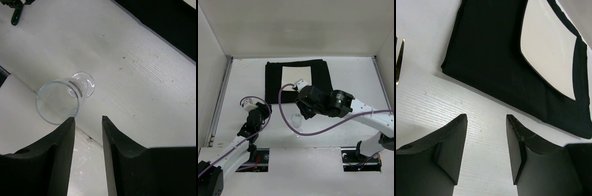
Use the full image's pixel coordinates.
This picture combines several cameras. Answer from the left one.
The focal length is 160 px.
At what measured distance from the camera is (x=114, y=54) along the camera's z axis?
0.382 meters

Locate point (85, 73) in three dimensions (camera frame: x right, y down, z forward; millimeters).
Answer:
(-31, -60, 391)

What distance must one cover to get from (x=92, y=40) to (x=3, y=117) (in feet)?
0.981

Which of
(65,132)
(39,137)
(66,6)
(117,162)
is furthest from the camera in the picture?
(39,137)

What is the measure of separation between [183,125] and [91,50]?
0.292 meters

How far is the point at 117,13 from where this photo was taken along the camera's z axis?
0.366 metres

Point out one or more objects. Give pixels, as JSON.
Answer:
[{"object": "glass", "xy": [59, 103]}]

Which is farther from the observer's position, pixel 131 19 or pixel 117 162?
pixel 131 19

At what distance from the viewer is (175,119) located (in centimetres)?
40.5

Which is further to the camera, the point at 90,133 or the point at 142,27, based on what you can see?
the point at 90,133

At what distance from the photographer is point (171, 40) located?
1.189 ft

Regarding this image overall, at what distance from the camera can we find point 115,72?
38.9 cm

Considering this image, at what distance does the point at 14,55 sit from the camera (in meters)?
0.387

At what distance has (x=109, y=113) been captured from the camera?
1.331ft

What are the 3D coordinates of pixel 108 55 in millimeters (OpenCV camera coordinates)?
(24, -102, 382)

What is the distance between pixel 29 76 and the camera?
39.5cm

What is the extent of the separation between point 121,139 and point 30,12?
394 millimetres

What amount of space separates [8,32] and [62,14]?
137 millimetres
